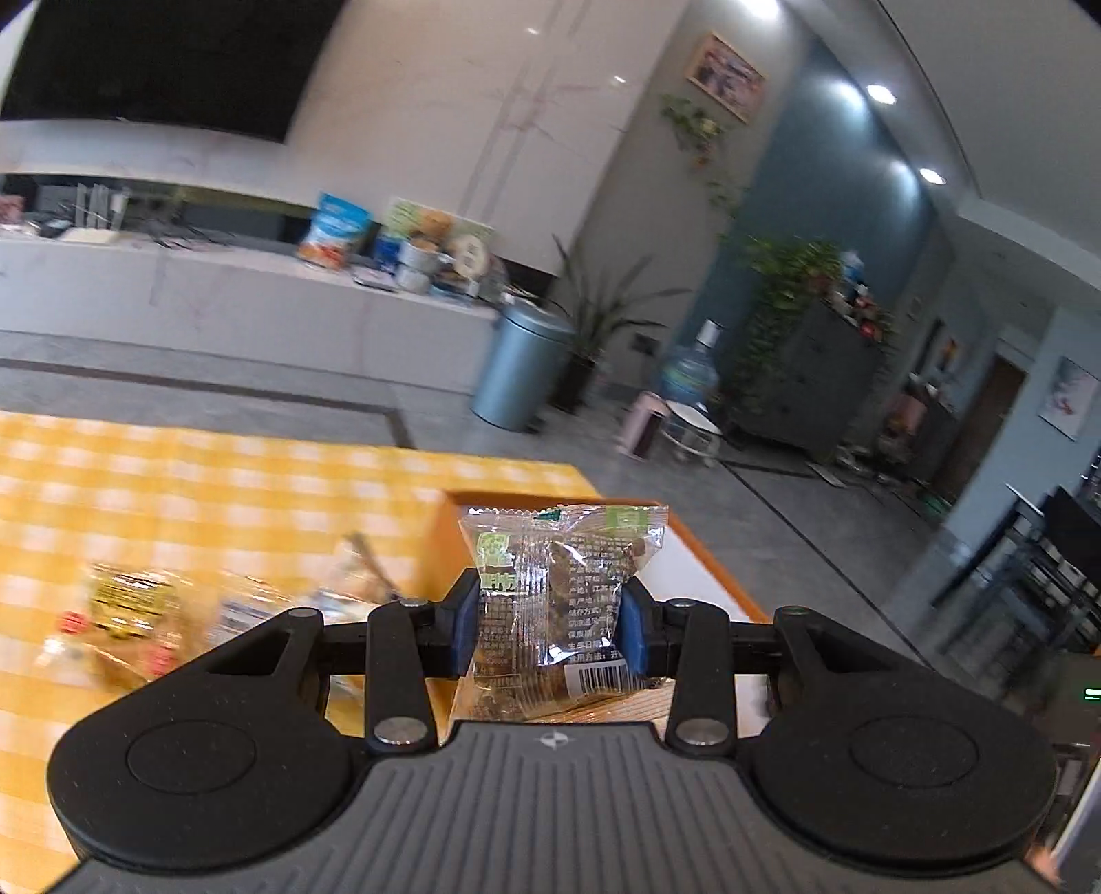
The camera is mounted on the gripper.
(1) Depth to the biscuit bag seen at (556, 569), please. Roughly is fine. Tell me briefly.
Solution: Somewhere near 5 inches.
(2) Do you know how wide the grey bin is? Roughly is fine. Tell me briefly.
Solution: 9 inches, roughly.
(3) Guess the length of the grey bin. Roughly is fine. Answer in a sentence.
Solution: I'd guess 16 inches.
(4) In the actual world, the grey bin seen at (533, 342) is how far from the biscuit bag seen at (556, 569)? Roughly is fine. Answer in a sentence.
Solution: My estimate is 58 inches.
